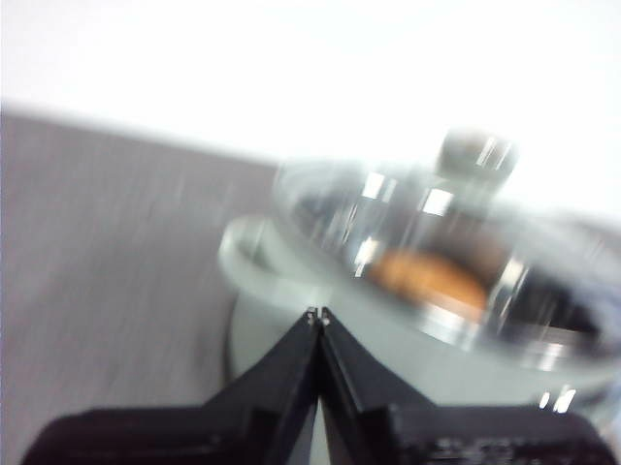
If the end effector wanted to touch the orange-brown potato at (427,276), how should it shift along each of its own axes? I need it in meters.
The gripper should go 0.084 m to the right, 0.079 m down and 0.191 m forward.

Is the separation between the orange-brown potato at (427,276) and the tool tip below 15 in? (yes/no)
Yes

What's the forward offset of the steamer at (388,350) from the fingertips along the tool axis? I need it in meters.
The steamer at (388,350) is 0.056 m ahead.

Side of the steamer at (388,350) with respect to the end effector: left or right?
I'd say right.

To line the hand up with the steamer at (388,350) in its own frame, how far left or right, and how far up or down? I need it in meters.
Aligning the claw with the steamer at (388,350) in the gripper's own frame takes 0.033 m to the right and 0.050 m down.

